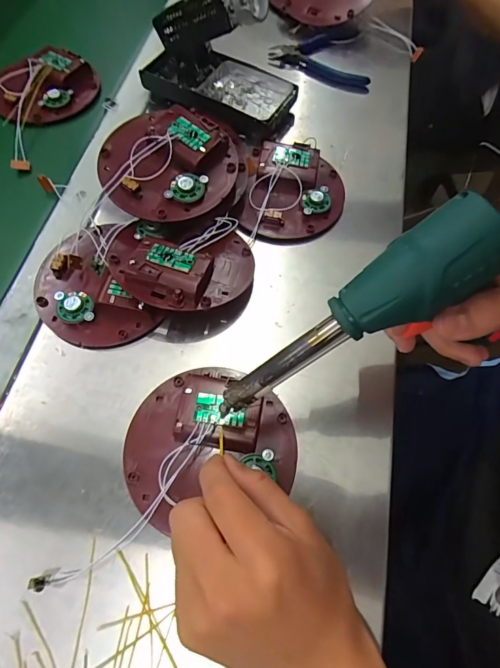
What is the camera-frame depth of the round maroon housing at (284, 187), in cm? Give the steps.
Edge pixels: (242, 199), (345, 198)
Physical size parallel to the image plane ~ 10.0 cm
Apparent size = sqrt((345 - 242)**2 + (199 - 198)**2) = 103 px
Focal length ~ 390 px
Depth = focal length * physical size / apparent size = 390 * 10.0 / 103 = 37.9 cm
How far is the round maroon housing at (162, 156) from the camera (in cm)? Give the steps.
Edge pixels: (97, 163), (245, 163)
Physical size parallel to the image plane ~ 13.1 cm
Apparent size = 245 - 97 = 148 px
Depth = focal length * physical size / apparent size = 390 * 13.1 / 148 = 34.5 cm
